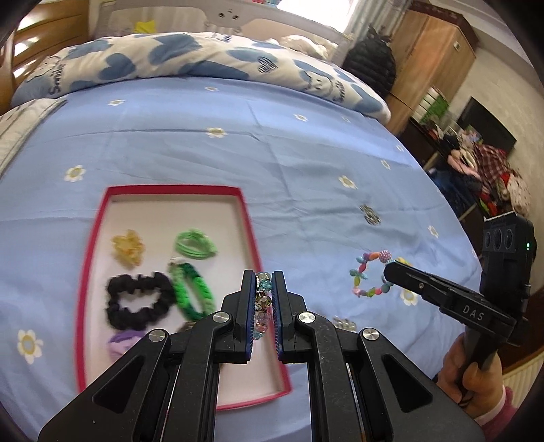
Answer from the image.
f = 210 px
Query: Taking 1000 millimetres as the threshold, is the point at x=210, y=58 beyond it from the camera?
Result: no
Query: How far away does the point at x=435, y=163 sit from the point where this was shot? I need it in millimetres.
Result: Depth: 1409 millimetres.
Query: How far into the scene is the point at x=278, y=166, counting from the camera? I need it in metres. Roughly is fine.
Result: 0.42 metres or so.
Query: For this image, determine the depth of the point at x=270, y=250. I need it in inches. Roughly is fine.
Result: 12 inches from the camera.
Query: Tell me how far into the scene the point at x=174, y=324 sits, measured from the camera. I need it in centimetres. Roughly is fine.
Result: The depth is 19 centimetres.
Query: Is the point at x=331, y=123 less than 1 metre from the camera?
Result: yes
